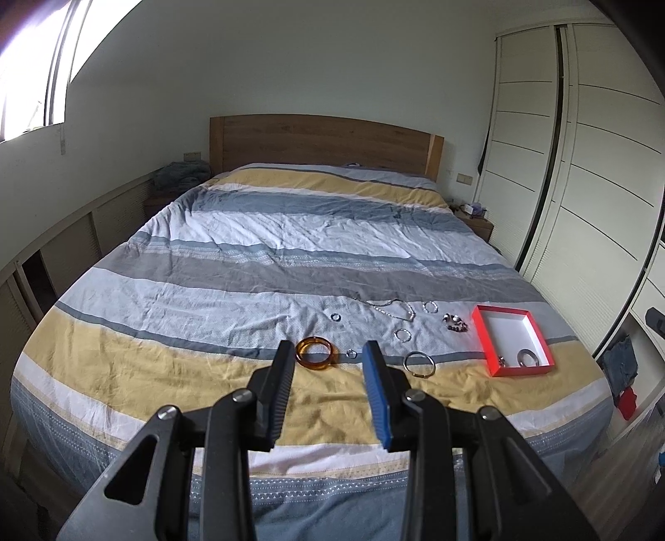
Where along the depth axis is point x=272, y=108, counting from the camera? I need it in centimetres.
158.2cm
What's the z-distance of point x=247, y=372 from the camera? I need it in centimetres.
42.3cm
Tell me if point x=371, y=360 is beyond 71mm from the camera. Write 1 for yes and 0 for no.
1
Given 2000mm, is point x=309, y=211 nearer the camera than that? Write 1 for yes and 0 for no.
1
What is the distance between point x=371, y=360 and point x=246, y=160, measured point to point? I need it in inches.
79.3in
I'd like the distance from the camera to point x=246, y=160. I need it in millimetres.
1749mm
